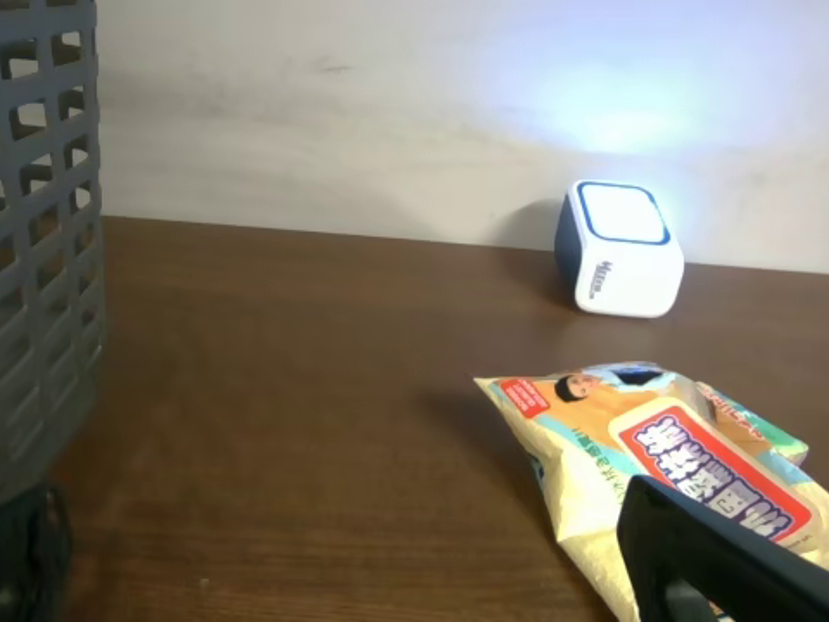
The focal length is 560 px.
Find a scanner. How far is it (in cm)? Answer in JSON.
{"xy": [619, 251], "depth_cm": 48.6}
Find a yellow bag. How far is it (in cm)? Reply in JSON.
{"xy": [660, 460], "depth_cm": 29.5}
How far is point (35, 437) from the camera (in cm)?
27.7
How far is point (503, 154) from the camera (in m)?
0.582
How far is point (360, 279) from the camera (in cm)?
53.9
